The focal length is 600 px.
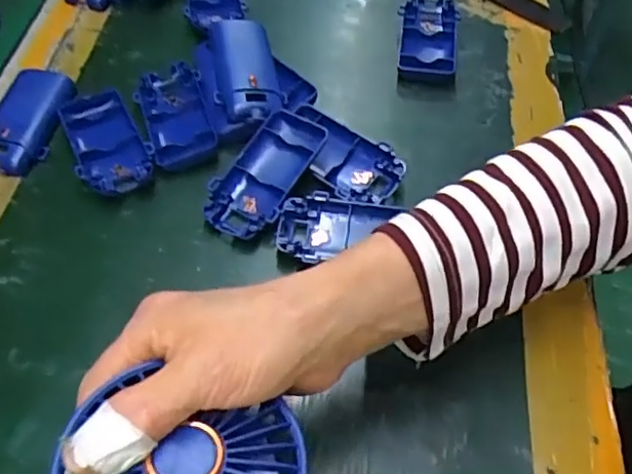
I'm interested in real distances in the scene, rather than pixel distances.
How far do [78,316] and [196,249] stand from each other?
0.08 metres

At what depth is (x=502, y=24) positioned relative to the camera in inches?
20.25

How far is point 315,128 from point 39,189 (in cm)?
19.3

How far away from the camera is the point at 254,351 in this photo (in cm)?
21.4

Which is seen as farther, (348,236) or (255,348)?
(348,236)

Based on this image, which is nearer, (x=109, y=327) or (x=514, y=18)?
(x=109, y=327)

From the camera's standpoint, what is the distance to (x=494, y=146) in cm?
43.1

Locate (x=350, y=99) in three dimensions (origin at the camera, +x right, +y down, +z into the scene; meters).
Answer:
(0.027, -0.107, 0.462)

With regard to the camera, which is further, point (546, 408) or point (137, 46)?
point (137, 46)

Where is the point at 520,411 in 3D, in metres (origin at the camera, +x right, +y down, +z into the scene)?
(0.110, 0.094, 0.319)

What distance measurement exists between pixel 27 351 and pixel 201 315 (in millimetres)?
167

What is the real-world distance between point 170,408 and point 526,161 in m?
0.19

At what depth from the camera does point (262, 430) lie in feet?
0.72

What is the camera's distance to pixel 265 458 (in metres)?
0.21

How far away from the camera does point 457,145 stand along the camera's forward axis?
0.43 m

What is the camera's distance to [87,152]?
414mm

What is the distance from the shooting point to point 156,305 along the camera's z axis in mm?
235

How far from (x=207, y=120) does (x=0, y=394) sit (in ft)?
0.71

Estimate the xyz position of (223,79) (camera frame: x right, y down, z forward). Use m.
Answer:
(-0.066, -0.112, 0.424)

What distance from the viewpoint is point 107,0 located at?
52.2 centimetres

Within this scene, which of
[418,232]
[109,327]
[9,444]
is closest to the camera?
[418,232]

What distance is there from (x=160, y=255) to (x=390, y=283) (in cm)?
18.2

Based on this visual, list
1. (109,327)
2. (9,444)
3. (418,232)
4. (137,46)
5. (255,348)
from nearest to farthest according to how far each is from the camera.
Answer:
(255,348) → (418,232) → (9,444) → (109,327) → (137,46)
